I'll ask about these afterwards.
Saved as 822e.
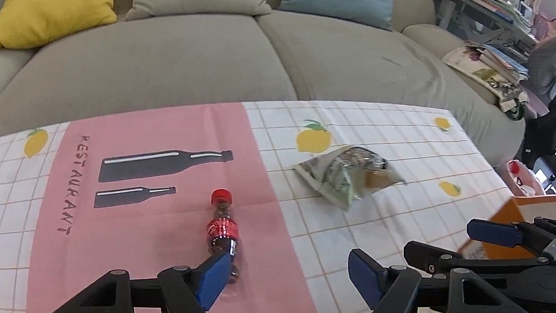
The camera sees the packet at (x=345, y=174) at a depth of 30.1 centimetres.
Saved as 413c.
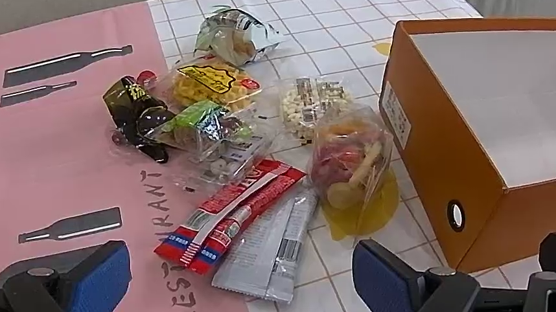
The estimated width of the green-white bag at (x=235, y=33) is 8.3 centimetres.
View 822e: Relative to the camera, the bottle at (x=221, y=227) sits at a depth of 26.0 centimetres.
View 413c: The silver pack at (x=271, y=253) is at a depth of 38.6 centimetres.
